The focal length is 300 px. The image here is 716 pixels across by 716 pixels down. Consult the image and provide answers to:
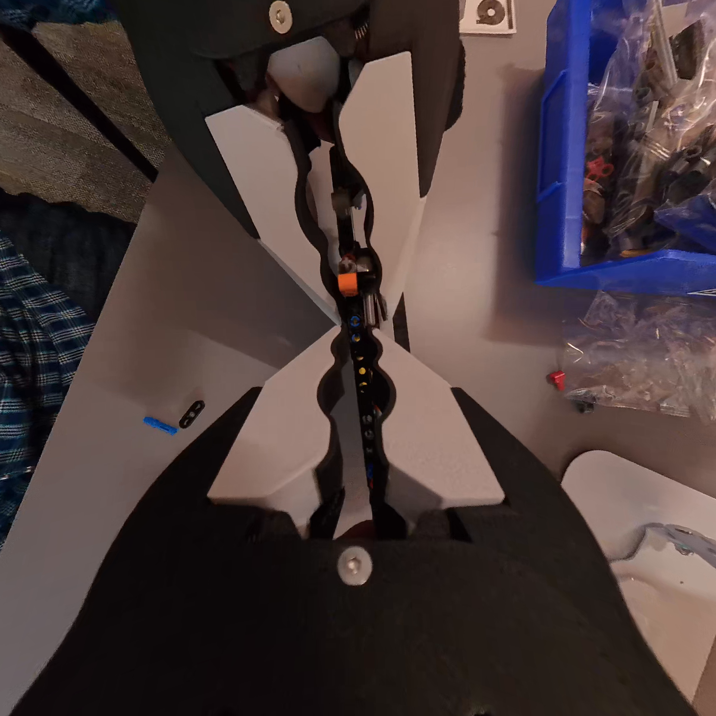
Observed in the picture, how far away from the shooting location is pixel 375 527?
0.353 feet

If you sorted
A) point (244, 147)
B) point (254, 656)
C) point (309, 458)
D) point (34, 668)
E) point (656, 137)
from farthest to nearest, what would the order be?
point (34, 668), point (656, 137), point (244, 147), point (309, 458), point (254, 656)

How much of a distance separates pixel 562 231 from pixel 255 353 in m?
0.232

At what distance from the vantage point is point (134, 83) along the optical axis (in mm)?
969

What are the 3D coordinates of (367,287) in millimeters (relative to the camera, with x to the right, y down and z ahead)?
(4, -32, 137)

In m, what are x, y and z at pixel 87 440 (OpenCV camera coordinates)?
(-0.201, 0.061, 0.224)

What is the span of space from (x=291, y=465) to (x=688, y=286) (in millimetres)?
294

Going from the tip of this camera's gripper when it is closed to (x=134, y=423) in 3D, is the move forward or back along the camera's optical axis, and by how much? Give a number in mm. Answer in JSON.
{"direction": "forward", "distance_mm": 74}

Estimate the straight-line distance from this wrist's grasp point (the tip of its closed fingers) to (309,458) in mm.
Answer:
91

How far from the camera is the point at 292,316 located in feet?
0.775

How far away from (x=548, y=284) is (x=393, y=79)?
8.04 inches

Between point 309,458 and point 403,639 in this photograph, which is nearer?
point 403,639

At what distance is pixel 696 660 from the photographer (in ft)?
0.800

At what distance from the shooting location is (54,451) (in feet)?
0.728

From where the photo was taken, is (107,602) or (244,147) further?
(244,147)

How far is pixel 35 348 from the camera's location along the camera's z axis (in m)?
0.275

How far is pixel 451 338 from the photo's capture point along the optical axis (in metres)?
0.244

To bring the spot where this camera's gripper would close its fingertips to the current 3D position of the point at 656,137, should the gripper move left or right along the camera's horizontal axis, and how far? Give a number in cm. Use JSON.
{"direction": "right", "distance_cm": 18.3}

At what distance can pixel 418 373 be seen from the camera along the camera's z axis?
0.100 m

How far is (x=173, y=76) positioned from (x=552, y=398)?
11.52 inches

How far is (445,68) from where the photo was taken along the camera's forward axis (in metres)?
0.090

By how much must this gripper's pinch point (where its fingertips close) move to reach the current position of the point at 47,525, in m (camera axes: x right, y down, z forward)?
(-0.228, 0.137, 0.068)

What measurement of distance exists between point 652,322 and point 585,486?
0.477 feet

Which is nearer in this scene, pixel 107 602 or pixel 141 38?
pixel 107 602

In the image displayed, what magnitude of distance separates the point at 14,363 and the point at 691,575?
58.5 cm

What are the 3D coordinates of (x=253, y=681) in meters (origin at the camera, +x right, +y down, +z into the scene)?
(-0.013, 0.041, 0.038)

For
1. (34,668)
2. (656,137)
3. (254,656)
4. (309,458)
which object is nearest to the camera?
(254,656)
